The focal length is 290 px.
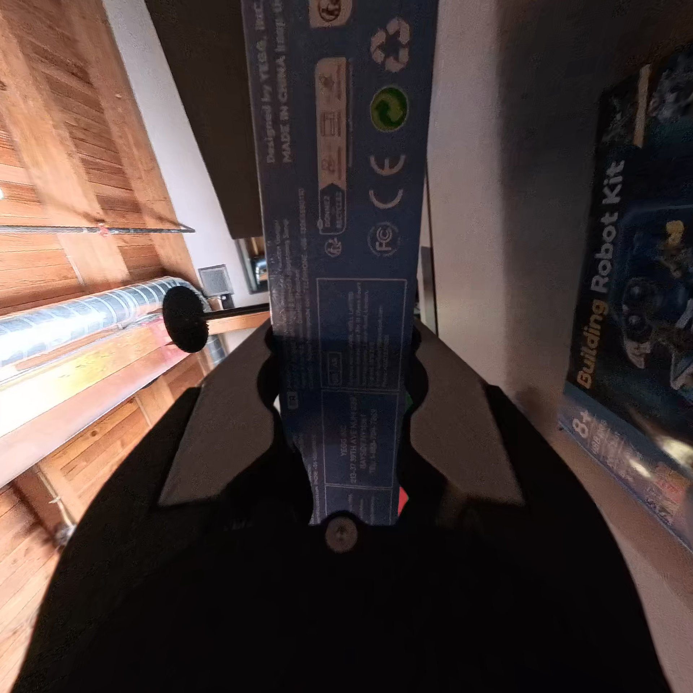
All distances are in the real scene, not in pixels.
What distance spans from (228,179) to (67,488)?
274.5 centimetres

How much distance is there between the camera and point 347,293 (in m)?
0.11

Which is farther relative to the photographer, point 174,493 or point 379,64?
point 379,64

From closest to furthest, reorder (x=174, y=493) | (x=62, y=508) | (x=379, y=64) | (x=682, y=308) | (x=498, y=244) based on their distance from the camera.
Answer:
(x=174, y=493)
(x=379, y=64)
(x=682, y=308)
(x=498, y=244)
(x=62, y=508)

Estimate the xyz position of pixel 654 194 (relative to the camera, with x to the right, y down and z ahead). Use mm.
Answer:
(122, -60, 115)

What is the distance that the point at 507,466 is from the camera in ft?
0.22

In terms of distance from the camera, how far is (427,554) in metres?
0.05

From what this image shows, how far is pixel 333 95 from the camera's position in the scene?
0.287 ft

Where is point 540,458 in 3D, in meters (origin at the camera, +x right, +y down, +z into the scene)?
(0.046, 0.027, 0.069)

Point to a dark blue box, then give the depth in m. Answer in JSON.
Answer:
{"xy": [337, 169], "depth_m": 0.094}

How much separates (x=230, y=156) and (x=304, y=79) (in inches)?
21.74

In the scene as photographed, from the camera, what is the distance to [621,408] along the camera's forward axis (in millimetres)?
146

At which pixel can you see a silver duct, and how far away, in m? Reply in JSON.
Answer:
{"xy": [75, 322], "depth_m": 1.806}

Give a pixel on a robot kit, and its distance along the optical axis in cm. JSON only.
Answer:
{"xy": [630, 262], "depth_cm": 13.1}

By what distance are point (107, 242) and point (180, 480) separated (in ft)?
11.49

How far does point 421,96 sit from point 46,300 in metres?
3.44

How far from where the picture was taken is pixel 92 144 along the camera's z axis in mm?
3117

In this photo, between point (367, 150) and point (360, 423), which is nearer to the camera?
point (367, 150)

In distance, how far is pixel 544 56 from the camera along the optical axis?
0.557 feet

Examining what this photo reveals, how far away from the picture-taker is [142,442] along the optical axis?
72 mm

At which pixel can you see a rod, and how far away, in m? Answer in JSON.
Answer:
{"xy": [185, 318], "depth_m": 1.728}
